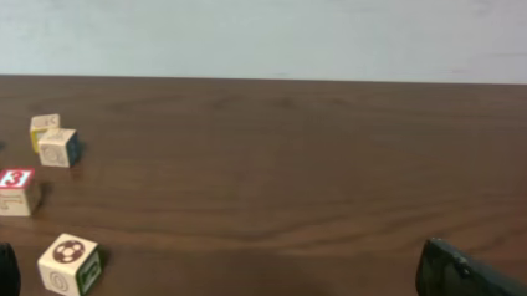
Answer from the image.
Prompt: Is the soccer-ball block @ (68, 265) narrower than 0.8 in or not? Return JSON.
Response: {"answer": false}

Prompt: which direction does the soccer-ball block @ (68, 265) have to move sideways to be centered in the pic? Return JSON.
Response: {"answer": "right"}

